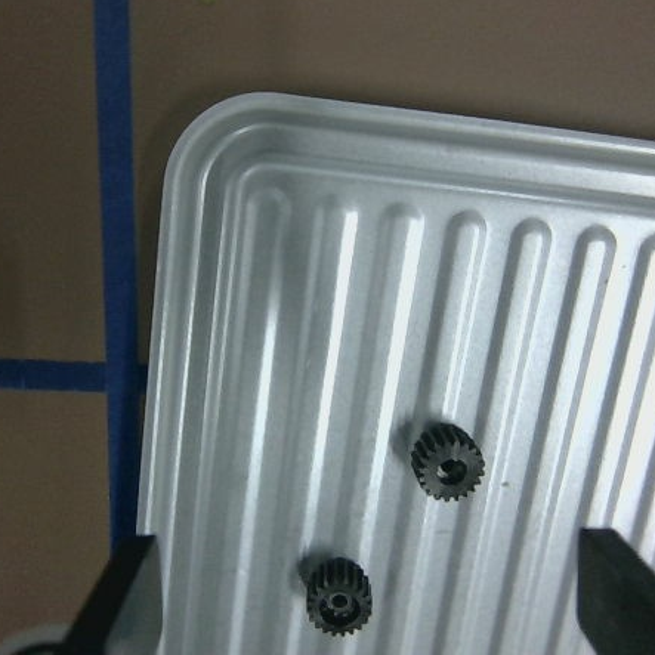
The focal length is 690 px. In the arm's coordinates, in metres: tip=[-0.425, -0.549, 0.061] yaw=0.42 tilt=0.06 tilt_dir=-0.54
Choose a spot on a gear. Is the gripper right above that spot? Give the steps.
Gear: pixel (447, 456)
Spot straight below the gripper: (343, 446)
Gap right in the picture ≈ 0.031 m
Gap up in the picture ≈ 0.000 m
Picture right, in the arm's axes = (cos(yaw), sin(yaw)) = (cos(0.42), sin(0.42)) = (0.913, 0.408)
Picture up, in the arm's axes = (-sin(yaw), cos(yaw)) = (-0.408, 0.913)
Move = gap right * picture right + gap up * picture up = 0.031 * (0.913, 0.408) + 0.000 * (-0.408, 0.913) = (0.028, 0.013) m
Target = tip + move = (-0.425, -0.549) + (0.028, 0.013) = (-0.397, -0.536) m
Distance to move = sqrt(0.028^2 + 0.013^2) = 0.031 m
Lined up (within 0.02 m)? 0.031 >= 0.02, so no
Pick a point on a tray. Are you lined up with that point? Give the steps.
Tray: pixel (377, 274)
Spot straight below the gripper: (343, 446)
Gap right in the picture ≈ 0.011 m
Gap up in the picture ≈ 0.056 m
Picture right, in the arm's axes = (cos(yaw), sin(yaw)) = (cos(0.42), sin(0.42)) = (0.913, 0.408)
Picture up, in the arm's axes = (-sin(yaw), cos(yaw)) = (-0.408, 0.913)
Move = gap right * picture right + gap up * picture up = 0.011 * (0.913, 0.408) + 0.056 * (-0.408, 0.913) = (-0.013, 0.056) m
Target = tip + move = (-0.425, -0.549) + (-0.013, 0.056) = (-0.438, -0.493) m
Distance to move = sqrt((-0.013)^2 + 0.056^2) = 0.057 m
Lined up (within 0.02 m)? 0.057 >= 0.02, so no
